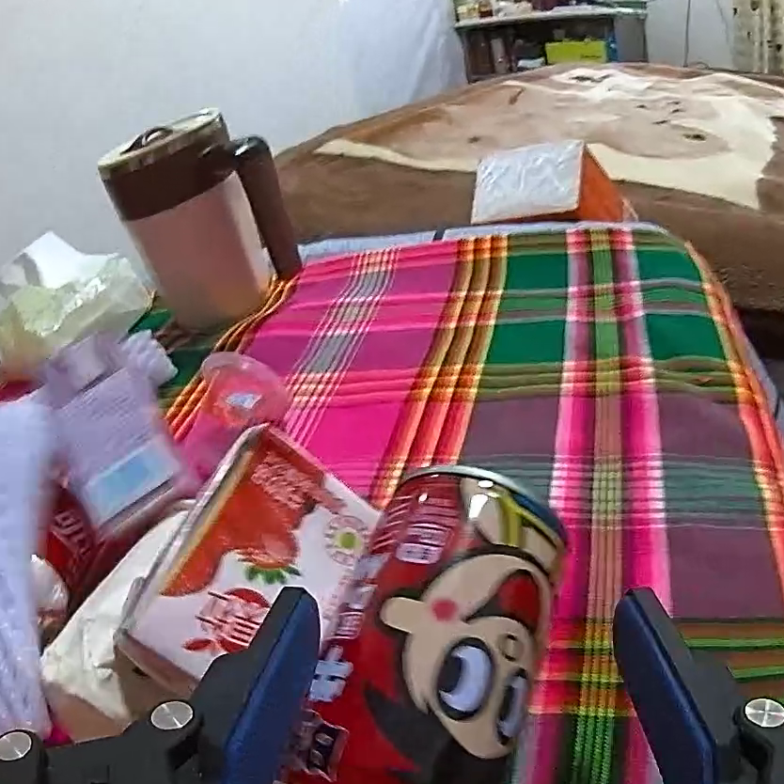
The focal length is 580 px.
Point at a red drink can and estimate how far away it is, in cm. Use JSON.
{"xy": [429, 662], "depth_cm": 10.8}
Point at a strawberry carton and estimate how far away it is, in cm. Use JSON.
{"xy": [273, 522], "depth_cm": 14.9}
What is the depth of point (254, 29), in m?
1.222
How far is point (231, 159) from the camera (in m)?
0.270
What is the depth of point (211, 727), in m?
0.072
